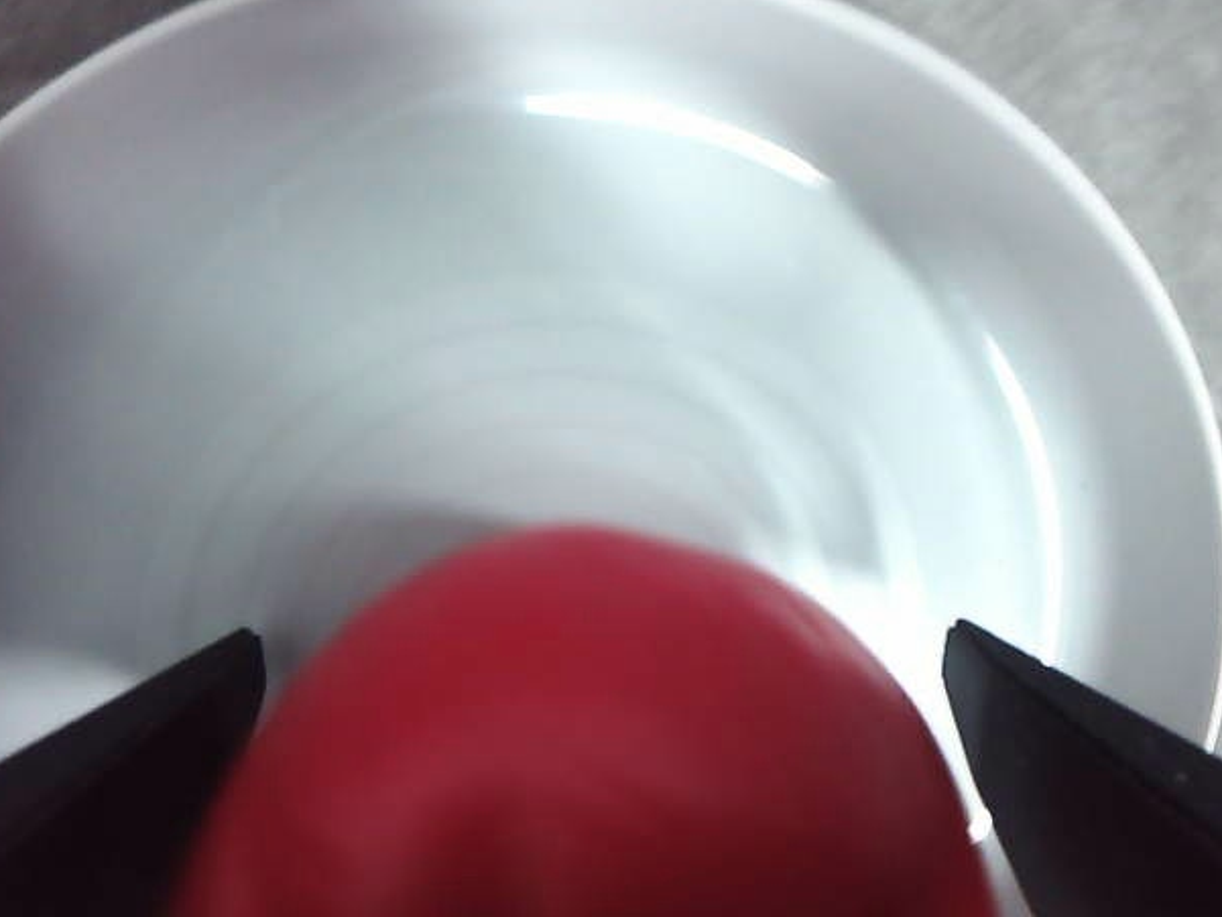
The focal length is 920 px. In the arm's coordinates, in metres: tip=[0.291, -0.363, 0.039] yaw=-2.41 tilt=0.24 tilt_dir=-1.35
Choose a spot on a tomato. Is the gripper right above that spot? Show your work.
Tomato: at (592, 757)
Where the gripper would land: (614, 651)
Offset right in the image: about -0.006 m
Offset up in the image: about 0.002 m
Image right, in the arm's axes = (cos(yaw), sin(yaw)) = (cos(-2.41), sin(-2.41)) = (-0.744, -0.668)
Image up, in the arm's axes = (-sin(yaw), cos(yaw)) = (0.668, -0.744)
Move = offset right * image right + offset up * image up = -0.006 * (-0.744, -0.668) + 0.002 * (0.668, -0.744) = (0.006, 0.003) m
Target = tip + move = (0.291, -0.363) + (0.006, 0.003) = (0.297, -0.360) m
Distance to move = sqrt(0.006^2 + 0.003^2) = 0.007 m
Lined up (within 0.02 m)? 0.007 < 0.02, so yes
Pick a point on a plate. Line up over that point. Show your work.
Plate: at (554, 245)
Where the gripper would land: (614, 651)
Offset right in the image: about -0.007 m
Offset up in the image: about 0.053 m
Image right, in the arm's axes = (cos(yaw), sin(yaw)) = (cos(-2.41), sin(-2.41)) = (-0.744, -0.668)
Image up, in the arm's axes = (-sin(yaw), cos(yaw)) = (0.668, -0.744)
Move = offset right * image right + offset up * image up = -0.007 * (-0.744, -0.668) + 0.053 * (0.668, -0.744) = (0.041, -0.035) m
Target = tip + move = (0.291, -0.363) + (0.041, -0.035) = (0.332, -0.398) m
Distance to move = sqrt(0.041^2 + (-0.035)^2) = 0.054 m
Lined up already (within 0.02 m)? 0.054 >= 0.02, so no
